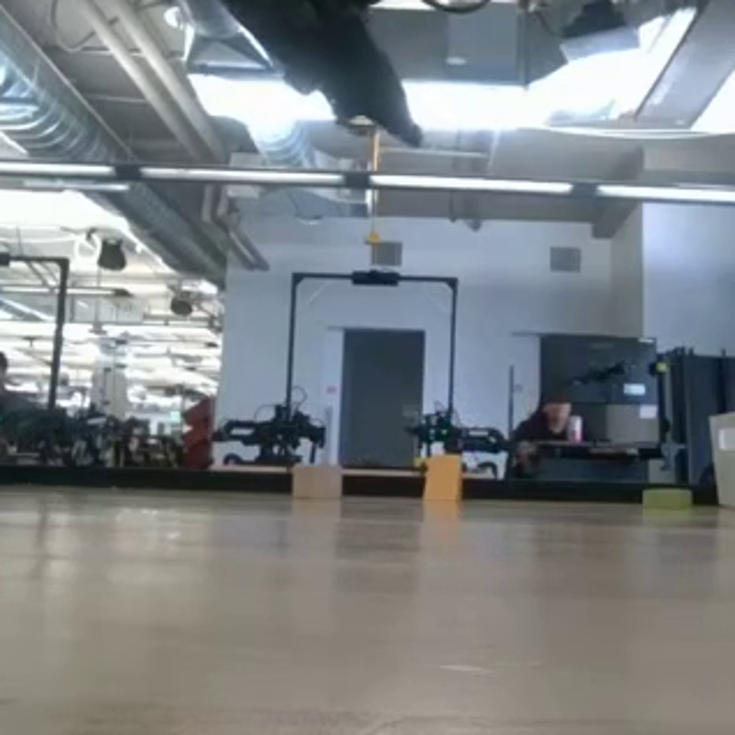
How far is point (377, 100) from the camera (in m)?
0.50
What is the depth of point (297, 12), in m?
0.44
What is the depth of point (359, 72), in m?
0.50
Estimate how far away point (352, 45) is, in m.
0.49
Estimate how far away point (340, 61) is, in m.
0.50
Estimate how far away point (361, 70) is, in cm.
49.6
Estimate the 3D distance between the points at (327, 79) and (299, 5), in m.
0.06
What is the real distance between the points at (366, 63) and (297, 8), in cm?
6.7
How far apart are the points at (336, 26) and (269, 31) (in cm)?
5.2
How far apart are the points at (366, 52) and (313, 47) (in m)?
0.03
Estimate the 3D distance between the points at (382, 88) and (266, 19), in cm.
8.7
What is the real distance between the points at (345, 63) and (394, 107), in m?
0.04
